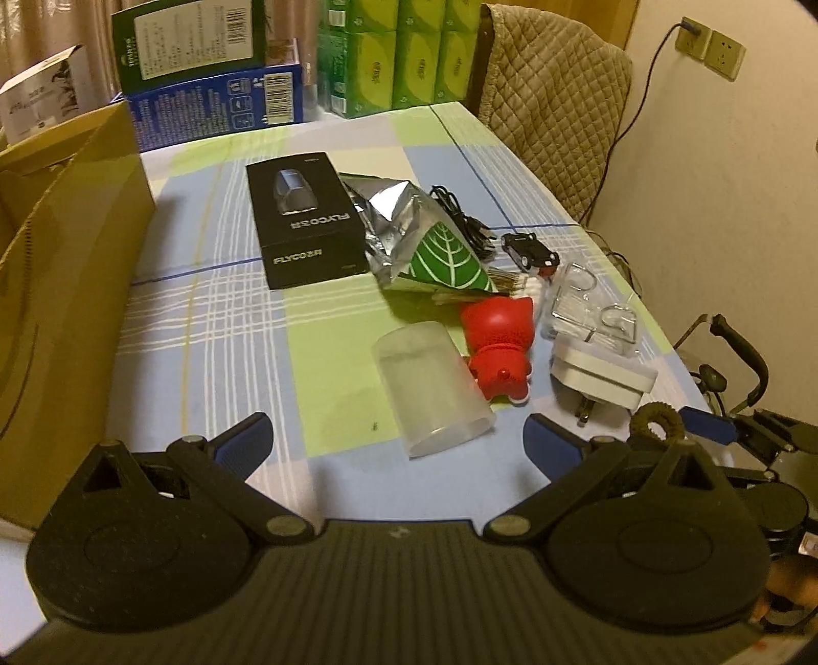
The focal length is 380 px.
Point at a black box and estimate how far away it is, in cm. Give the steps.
Location: (308, 222)
Endpoints: (256, 228), (355, 208)
Span in pixels = √((355 - 256)² + (228 - 208)²) = 101 px
Physical span ≈ 7.5 cm
Distance = focal length × physical span / span in pixels = 380 × 7.5 / 101 = 28.2 cm
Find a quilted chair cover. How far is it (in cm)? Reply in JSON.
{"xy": [555, 88], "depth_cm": 62.8}
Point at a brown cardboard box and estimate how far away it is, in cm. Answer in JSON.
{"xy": [92, 218], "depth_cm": 19.5}
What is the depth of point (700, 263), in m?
0.620
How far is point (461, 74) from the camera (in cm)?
53.5
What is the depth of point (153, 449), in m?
0.192
